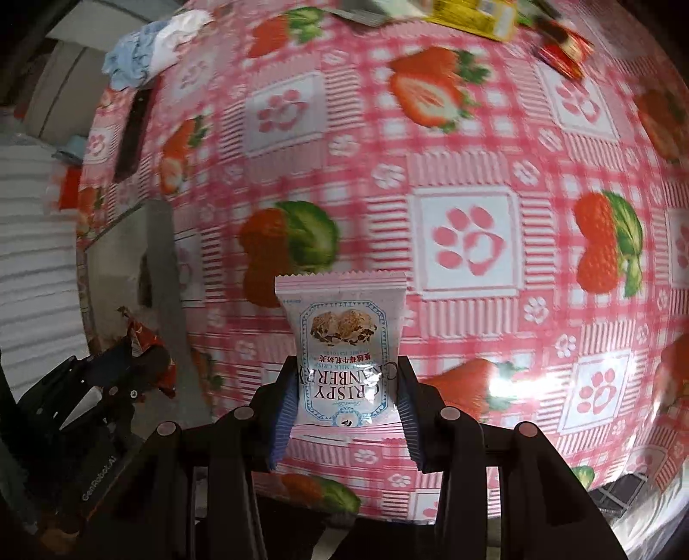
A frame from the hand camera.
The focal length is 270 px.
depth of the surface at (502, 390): 18.2 centimetres
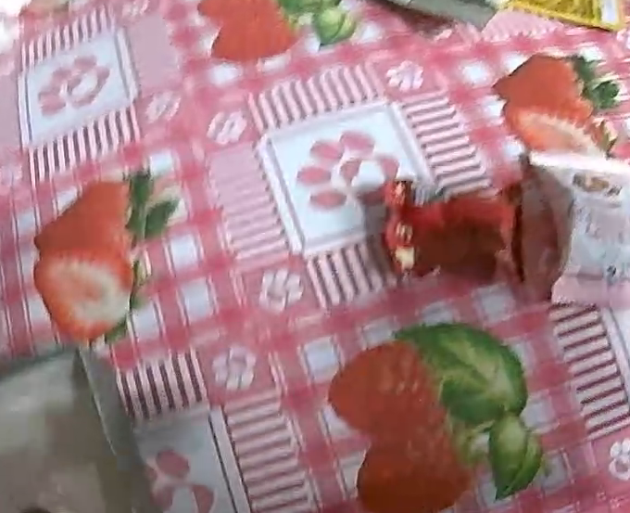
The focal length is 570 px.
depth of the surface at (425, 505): 20.2 centimetres
